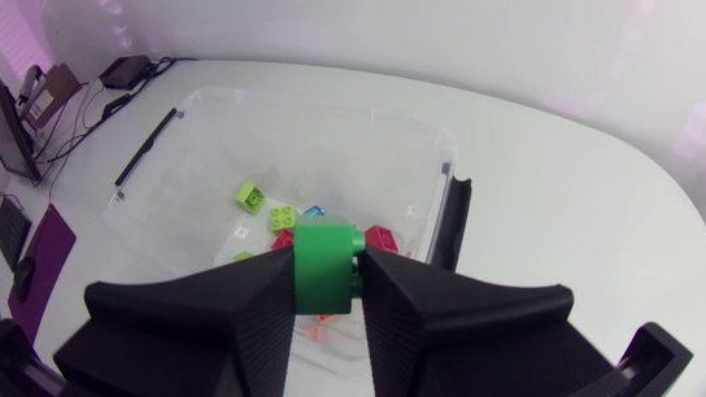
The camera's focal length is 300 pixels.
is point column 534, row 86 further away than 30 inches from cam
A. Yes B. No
B
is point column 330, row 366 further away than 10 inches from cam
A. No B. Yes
A
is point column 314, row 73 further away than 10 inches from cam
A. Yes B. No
A
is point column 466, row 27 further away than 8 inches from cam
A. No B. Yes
B
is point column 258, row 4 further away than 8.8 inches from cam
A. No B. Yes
B
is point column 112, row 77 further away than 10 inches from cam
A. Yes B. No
A
